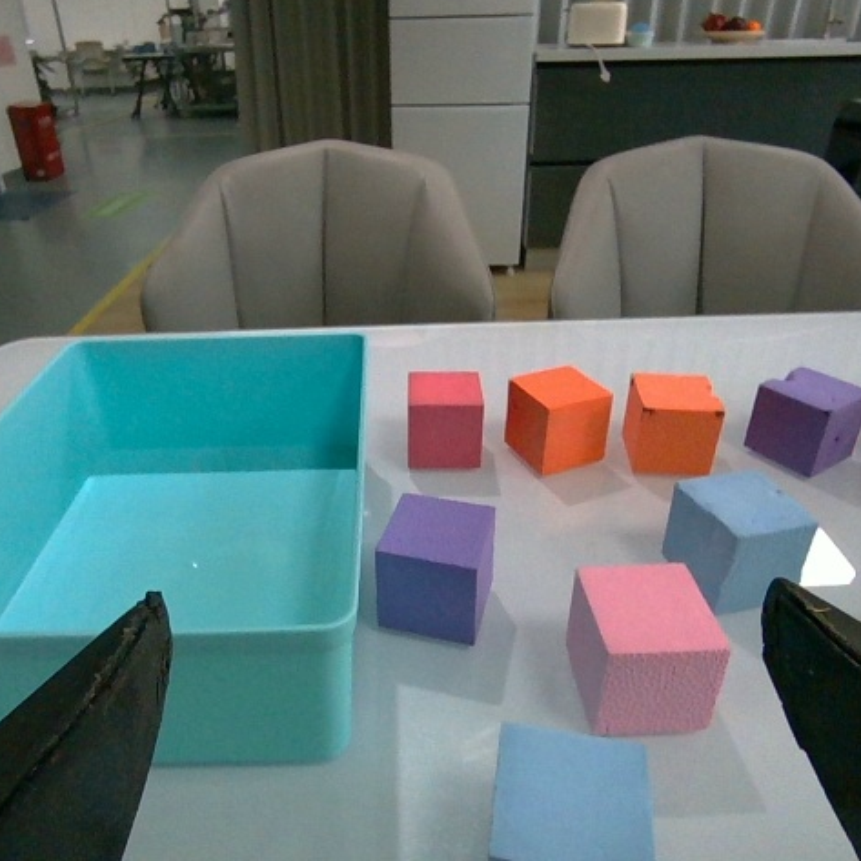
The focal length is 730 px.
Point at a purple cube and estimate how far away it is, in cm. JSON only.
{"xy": [807, 419], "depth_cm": 55.4}
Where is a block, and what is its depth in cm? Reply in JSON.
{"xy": [645, 638], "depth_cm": 34.5}
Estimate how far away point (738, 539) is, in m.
0.412
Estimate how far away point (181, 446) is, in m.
0.619
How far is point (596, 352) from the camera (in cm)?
79.9
